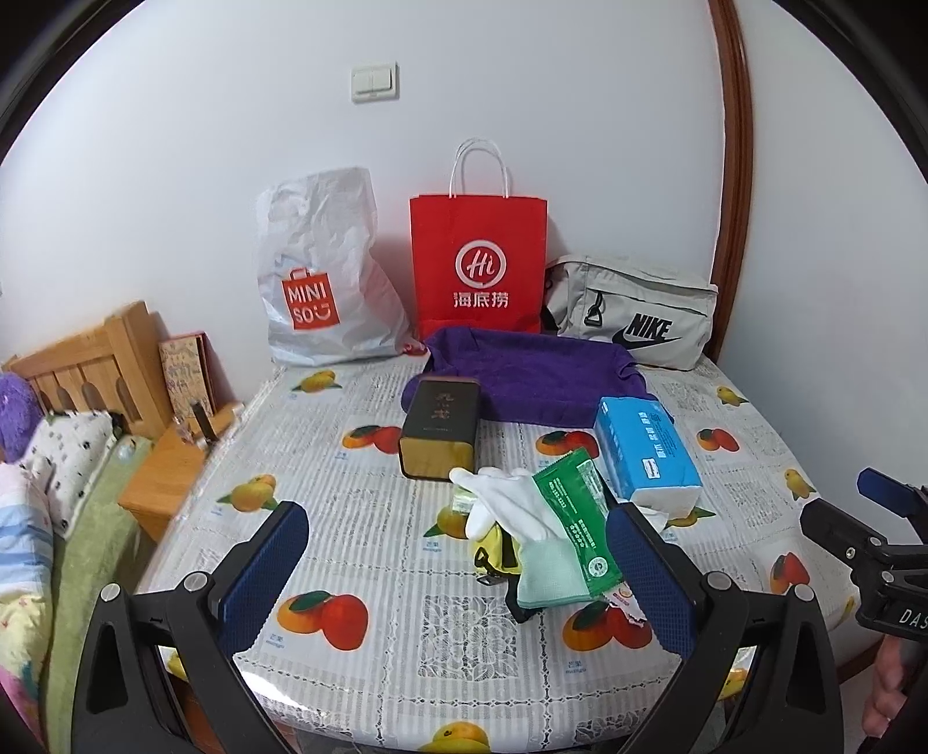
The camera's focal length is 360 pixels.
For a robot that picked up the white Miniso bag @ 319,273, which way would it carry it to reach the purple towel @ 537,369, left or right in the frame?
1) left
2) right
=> 2
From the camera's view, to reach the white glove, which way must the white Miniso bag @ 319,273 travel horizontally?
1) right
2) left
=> 1
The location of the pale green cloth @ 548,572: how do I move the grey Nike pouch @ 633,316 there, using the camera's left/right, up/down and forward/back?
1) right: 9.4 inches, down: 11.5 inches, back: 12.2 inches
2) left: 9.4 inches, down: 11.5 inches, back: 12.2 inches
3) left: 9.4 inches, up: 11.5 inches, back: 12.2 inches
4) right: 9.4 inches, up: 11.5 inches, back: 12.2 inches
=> 2
